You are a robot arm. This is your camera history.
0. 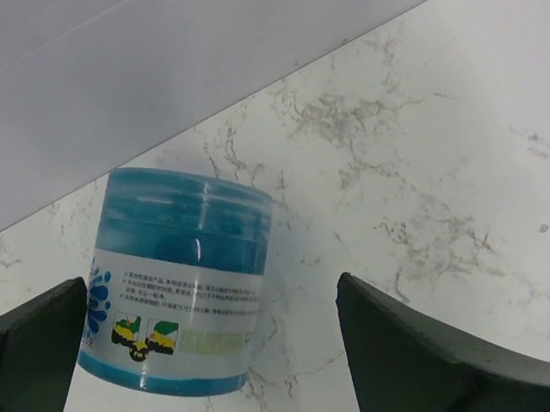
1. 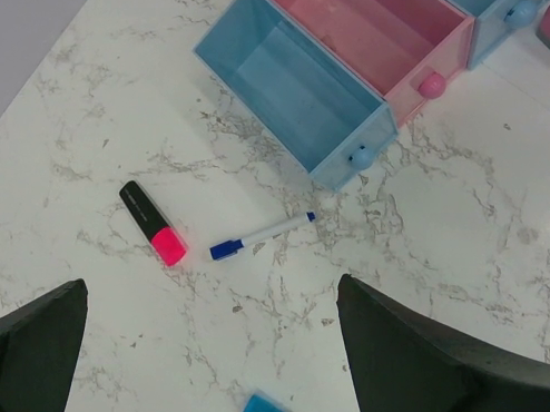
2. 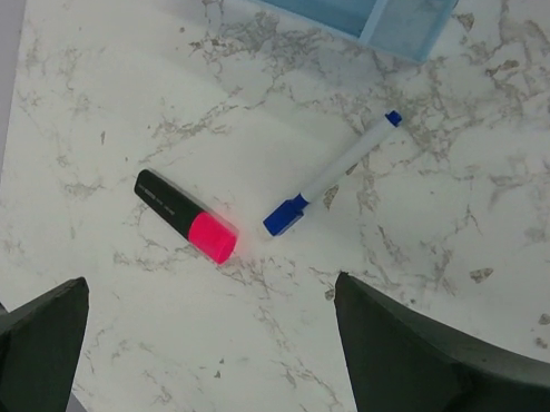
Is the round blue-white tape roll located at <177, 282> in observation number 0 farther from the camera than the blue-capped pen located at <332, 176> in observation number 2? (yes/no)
no
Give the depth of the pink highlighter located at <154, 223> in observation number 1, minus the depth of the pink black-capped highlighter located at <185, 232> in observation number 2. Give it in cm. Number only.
12.1
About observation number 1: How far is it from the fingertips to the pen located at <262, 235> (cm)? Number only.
26.6
